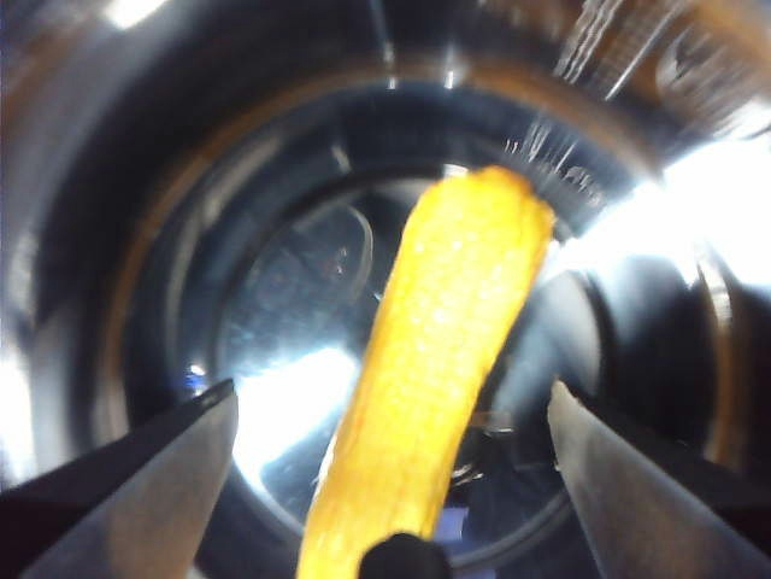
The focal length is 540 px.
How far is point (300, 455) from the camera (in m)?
0.190
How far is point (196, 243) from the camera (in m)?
0.174
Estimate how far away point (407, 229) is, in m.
0.143
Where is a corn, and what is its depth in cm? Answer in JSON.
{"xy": [441, 362], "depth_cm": 13.2}
